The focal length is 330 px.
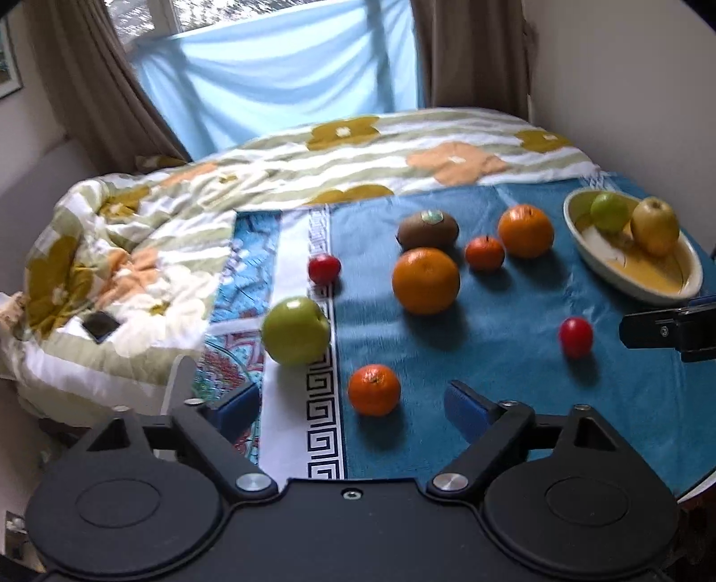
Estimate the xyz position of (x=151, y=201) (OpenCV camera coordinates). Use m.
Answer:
(-0.706, -0.384, 0.973)

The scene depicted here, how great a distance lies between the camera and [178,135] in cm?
137.7

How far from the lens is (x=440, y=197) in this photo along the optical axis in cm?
41.7

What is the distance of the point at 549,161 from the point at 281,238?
2.906 feet

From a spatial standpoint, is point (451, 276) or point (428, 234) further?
point (428, 234)

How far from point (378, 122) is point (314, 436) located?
120.1 centimetres

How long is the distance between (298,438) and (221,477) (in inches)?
7.16

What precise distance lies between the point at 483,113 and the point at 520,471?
1.481 meters

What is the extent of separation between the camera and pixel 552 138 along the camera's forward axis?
0.910 metres

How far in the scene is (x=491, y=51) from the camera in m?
1.094

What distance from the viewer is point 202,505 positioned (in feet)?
0.167

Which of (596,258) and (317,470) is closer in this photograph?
(317,470)

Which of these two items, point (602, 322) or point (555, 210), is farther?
point (555, 210)

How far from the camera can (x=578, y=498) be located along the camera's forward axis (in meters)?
0.048

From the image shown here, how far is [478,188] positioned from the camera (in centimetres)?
42.2

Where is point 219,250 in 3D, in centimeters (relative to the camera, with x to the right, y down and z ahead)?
(-33.1, -15.2, 78.0)

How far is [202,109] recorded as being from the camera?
1312 mm

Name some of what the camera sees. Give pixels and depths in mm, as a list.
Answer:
- dark phone (99, 326): 656 mm
- green apple (296, 330): 250 mm
